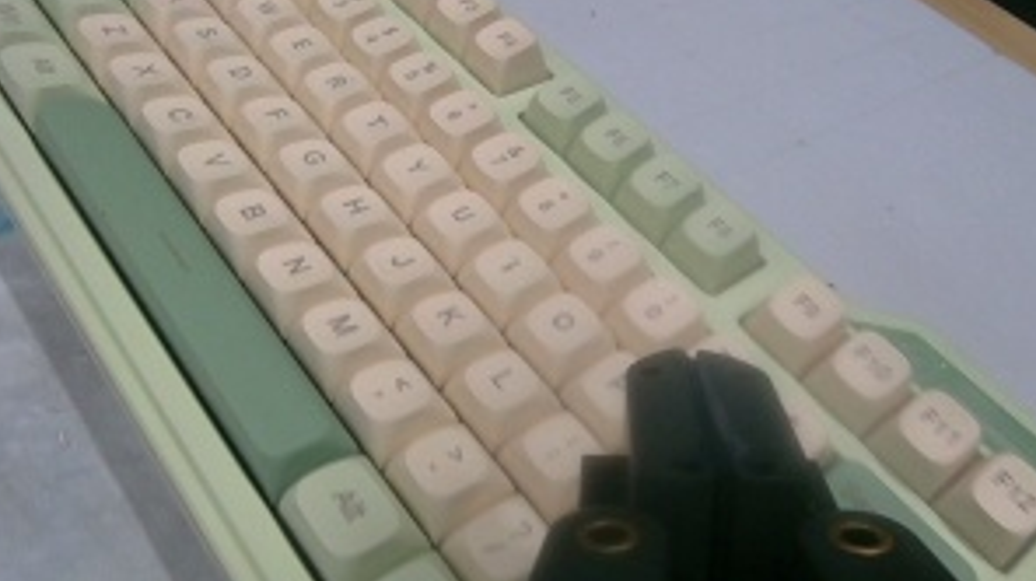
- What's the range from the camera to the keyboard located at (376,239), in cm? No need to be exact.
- Roughly 17 centimeters.
